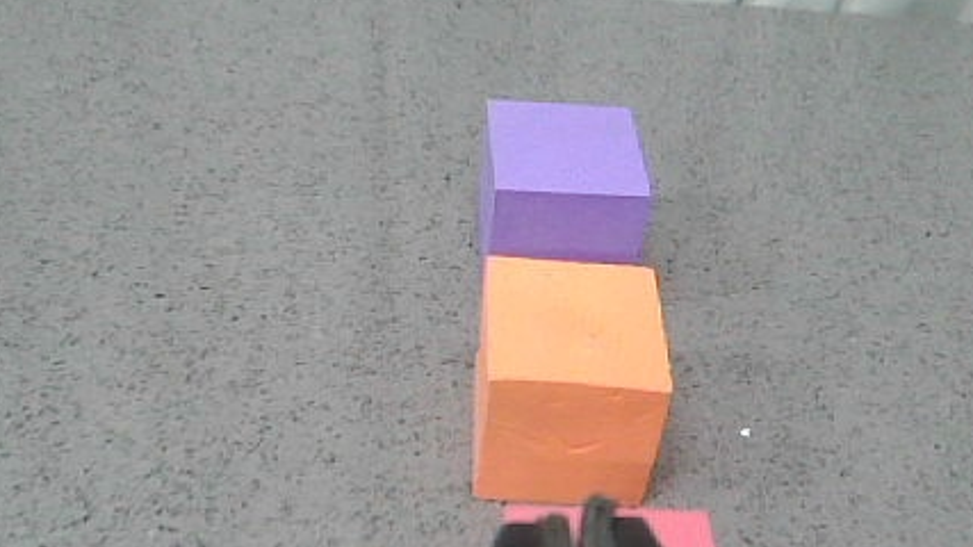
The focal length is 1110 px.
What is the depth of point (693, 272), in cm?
49.3
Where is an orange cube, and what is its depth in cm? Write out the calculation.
Location: (573, 390)
Edges: (565, 501), (582, 262)
Apparent span = sqrt((582 - 565)**2 + (501 - 262)**2) = 240 px
Physical span ~ 8.3 cm
Depth = focal length * physical span / apparent span = 1110 * 8.3 / 240 = 38.4 cm
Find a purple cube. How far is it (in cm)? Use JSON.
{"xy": [566, 181], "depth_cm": 42.6}
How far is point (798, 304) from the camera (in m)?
0.485
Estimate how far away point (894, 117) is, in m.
0.605
